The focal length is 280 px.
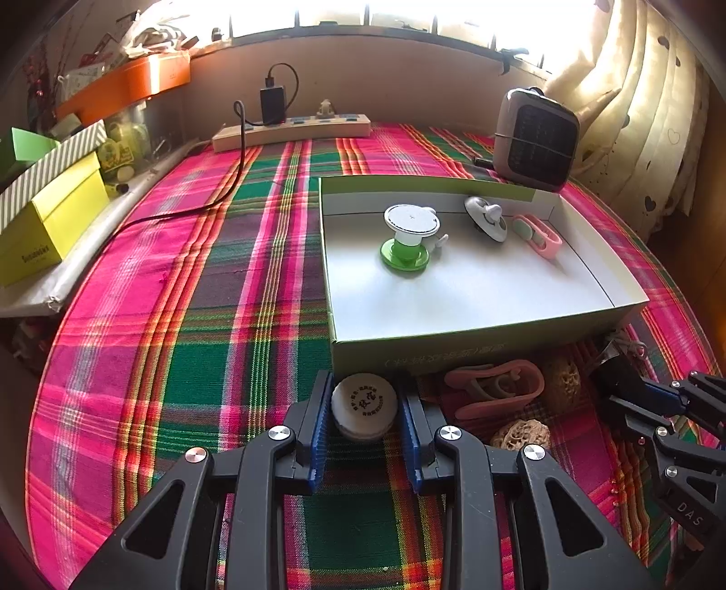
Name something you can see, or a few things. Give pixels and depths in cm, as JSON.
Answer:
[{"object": "green-and-white spool", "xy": [408, 238], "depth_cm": 16.2}, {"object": "power strip", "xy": [291, 130], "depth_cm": 35.4}, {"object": "pink clip", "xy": [538, 234], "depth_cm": 19.9}, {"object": "round white cap", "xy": [363, 405], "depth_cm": 10.6}]

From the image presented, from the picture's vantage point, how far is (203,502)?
51 millimetres

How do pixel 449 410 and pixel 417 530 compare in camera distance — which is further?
pixel 449 410

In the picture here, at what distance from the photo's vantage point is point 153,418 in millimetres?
107

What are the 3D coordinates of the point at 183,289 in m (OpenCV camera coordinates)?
(-0.122, -0.013, 0.163)

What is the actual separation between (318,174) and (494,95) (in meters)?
0.50

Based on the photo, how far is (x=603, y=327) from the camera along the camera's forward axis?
14.0 cm

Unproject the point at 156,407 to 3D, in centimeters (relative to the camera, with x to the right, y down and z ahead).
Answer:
(-10.8, 5.2, 11.1)

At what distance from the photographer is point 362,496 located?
0.316 feet

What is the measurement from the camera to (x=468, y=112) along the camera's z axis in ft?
1.54

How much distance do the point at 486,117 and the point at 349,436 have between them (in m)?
0.67

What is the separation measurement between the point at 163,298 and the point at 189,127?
1.712 feet

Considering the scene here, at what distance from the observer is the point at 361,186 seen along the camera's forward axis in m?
0.20

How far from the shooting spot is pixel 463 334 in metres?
0.11

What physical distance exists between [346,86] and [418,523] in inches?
24.98

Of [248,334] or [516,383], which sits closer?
[516,383]

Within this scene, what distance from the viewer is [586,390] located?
12.5cm

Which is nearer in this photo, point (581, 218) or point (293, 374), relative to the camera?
point (293, 374)
